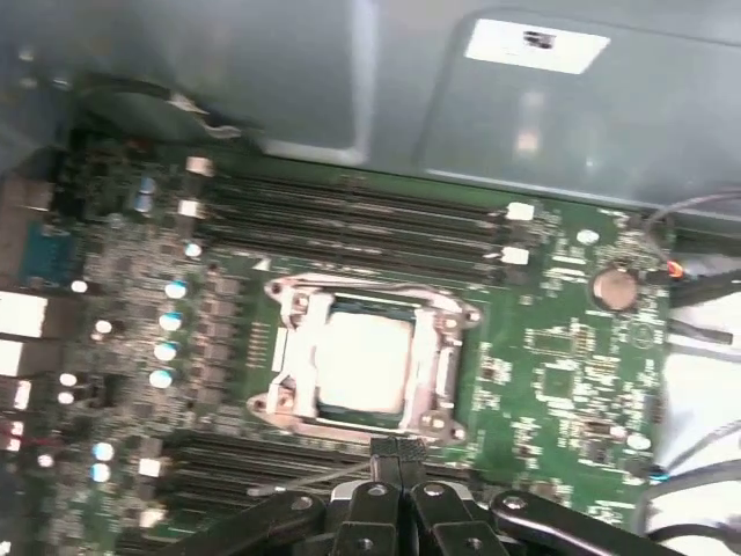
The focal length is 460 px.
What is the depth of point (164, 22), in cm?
13.5
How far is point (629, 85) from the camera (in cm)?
12.8
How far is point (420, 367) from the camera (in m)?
0.216
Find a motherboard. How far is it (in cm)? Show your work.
Location: (279, 313)
Edge pixels: (62, 344), (660, 385)
Apparent size = sqrt((660 - 62)**2 + (385 - 344)**2) = 599 px
True size ~ 29.5 cm
Distance = focal length * true size / apparent size = 460 * 29.5 / 599 = 22.7 cm
